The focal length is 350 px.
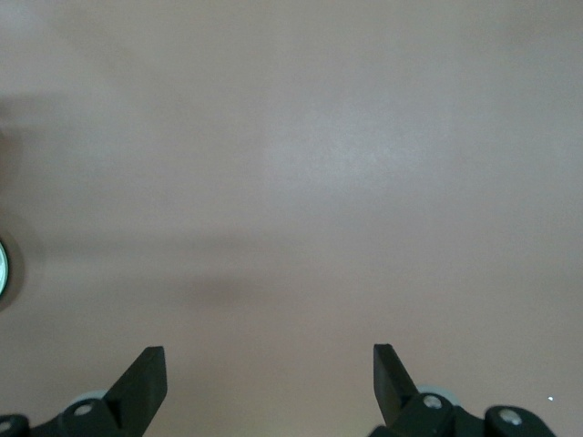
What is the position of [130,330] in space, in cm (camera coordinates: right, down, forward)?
(-30.9, 21.0, 66.3)

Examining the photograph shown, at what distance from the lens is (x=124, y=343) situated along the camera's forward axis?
26.19 inches

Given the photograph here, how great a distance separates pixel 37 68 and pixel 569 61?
0.940m

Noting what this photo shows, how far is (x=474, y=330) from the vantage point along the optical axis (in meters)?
0.675

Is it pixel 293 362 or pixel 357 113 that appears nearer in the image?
pixel 357 113

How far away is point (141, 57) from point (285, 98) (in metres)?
0.261

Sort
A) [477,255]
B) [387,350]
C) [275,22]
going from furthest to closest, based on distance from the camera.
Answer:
[477,255], [275,22], [387,350]

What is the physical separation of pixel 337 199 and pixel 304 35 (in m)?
0.294

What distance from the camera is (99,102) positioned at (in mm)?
617

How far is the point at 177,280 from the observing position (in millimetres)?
654

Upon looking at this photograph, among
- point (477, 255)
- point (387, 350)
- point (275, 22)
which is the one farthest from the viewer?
point (477, 255)

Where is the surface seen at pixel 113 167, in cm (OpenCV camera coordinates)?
(-32.4, -9.3, 63.0)

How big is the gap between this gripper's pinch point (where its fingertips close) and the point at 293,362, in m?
0.556

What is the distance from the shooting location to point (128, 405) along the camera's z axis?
0.117 meters

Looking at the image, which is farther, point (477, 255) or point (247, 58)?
point (477, 255)

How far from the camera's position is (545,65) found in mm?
625

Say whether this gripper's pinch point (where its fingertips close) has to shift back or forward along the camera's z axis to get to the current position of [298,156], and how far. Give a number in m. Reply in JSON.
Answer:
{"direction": "forward", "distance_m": 0.470}

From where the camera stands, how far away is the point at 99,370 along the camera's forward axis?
0.670 m

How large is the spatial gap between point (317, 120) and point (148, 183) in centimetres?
32.3

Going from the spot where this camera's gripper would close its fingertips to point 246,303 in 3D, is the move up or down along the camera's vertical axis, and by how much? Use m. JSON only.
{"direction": "down", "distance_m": 0.097}

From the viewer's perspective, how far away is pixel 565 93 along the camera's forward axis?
631mm

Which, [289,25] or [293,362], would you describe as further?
[293,362]

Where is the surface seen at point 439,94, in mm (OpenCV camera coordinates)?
(261, -225, 627)

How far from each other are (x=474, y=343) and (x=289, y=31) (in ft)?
2.217

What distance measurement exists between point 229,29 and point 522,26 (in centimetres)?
51.7

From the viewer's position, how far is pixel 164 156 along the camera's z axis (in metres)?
0.629

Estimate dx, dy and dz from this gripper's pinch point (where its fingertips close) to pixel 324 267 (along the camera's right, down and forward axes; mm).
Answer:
(68, 28, 493)
